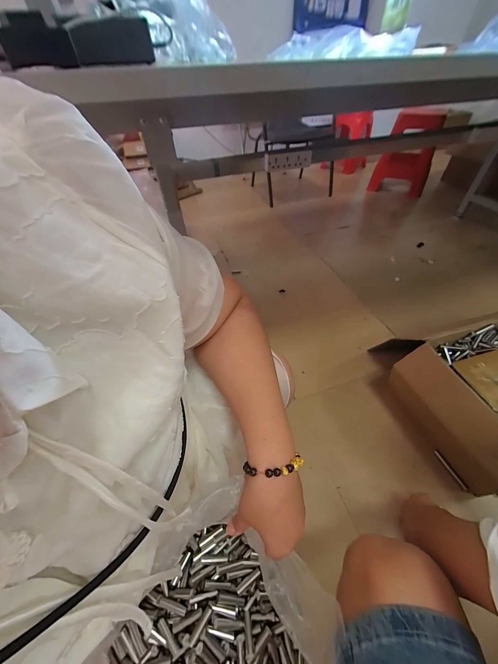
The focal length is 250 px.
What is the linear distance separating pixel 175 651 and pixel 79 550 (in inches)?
16.99

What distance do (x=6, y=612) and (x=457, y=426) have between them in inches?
29.45

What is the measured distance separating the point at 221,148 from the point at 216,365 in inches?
53.69

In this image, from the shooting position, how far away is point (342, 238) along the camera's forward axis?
4.825 feet

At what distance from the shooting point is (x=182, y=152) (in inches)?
53.41

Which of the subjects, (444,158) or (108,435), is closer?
(108,435)

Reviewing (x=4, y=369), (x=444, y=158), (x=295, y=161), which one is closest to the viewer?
(x=4, y=369)

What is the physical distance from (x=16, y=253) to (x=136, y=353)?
8.5 centimetres

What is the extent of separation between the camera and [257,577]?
0.448 m

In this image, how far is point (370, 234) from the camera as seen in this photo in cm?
150.3

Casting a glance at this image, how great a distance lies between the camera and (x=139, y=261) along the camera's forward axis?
16.4cm

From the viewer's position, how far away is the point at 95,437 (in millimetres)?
161

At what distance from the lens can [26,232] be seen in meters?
0.126

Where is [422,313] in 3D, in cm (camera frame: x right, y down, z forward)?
(71.7, -7.6, 101.4)

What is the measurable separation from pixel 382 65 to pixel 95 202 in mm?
337

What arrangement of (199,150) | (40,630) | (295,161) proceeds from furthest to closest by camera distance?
(199,150) > (295,161) > (40,630)

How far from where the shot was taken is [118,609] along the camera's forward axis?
6.83 inches

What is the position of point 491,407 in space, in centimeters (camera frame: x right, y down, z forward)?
(51.6, 16.1, 52.3)

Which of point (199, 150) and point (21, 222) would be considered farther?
point (199, 150)

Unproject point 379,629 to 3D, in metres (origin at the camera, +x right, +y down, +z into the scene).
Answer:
(0.121, 0.277, 0.228)

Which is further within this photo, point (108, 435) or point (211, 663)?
point (211, 663)

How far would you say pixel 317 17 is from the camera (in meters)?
1.680

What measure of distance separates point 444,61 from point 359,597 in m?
0.581
